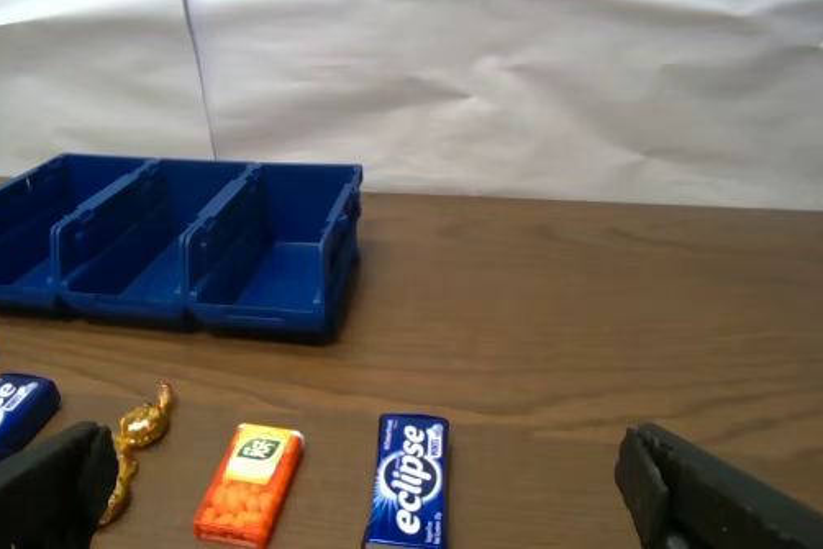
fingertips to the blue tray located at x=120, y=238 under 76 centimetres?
Yes

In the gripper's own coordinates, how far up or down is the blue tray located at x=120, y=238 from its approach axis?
Down 12.1 centimetres

